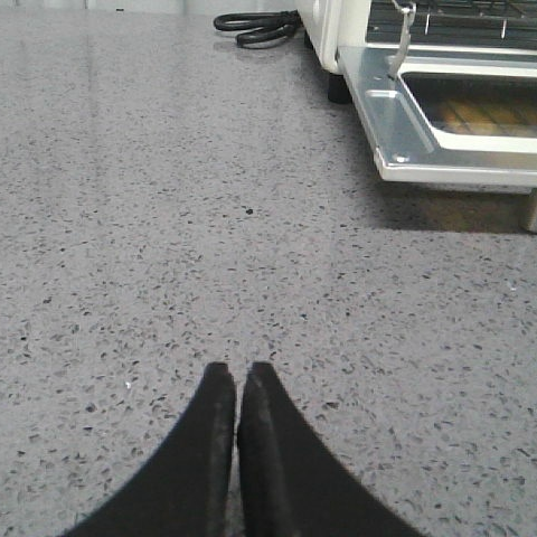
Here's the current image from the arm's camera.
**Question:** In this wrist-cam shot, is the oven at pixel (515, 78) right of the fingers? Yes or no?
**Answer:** yes

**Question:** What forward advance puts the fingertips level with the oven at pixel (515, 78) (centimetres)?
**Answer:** 25.2

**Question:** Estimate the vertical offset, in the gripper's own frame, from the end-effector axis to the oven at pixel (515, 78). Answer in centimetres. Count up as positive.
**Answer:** 4.9

